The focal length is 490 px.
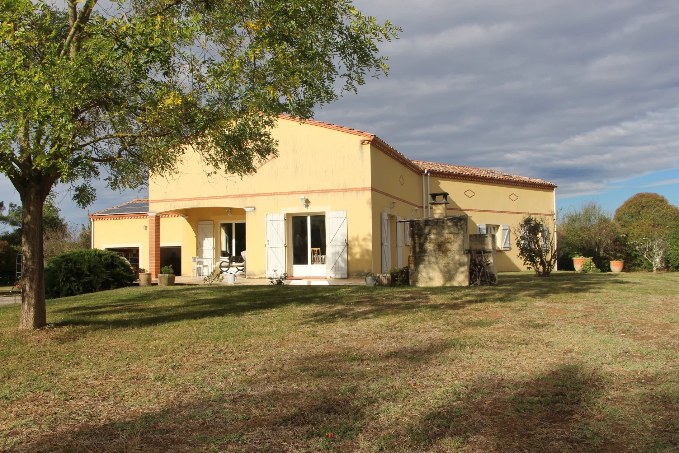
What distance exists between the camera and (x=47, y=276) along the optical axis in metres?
12.4

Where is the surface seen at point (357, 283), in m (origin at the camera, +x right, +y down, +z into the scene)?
(0.46, 1.48, 12.94)

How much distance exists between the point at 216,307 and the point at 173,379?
178 inches

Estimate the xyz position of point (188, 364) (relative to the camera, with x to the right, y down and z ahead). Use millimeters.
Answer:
(-1455, 1335, 4757)

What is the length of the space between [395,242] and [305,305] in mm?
7684

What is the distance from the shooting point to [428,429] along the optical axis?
10.2ft

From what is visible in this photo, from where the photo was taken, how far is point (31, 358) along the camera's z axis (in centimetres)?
518

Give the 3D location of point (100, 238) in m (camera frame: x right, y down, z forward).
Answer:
(-9.76, 0.49, 20.14)

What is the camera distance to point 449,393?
3.75 metres

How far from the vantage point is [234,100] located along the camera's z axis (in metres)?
6.84

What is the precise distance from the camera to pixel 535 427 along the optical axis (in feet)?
10.2

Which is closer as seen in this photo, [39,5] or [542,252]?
[39,5]

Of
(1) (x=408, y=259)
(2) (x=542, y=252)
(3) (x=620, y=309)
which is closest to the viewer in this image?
(3) (x=620, y=309)

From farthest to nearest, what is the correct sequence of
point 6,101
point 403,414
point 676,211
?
point 676,211 > point 6,101 > point 403,414

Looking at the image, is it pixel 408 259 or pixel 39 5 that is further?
pixel 408 259

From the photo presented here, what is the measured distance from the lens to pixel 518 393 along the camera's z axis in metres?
3.73

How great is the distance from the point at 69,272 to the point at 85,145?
7.45 metres

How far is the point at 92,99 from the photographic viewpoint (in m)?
5.77

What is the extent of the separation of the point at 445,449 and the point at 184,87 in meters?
5.71

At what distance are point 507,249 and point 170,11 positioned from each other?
16.7 meters

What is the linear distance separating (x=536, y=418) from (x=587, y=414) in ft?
1.18

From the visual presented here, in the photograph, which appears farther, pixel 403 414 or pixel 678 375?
pixel 678 375

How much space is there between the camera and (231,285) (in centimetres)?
1305
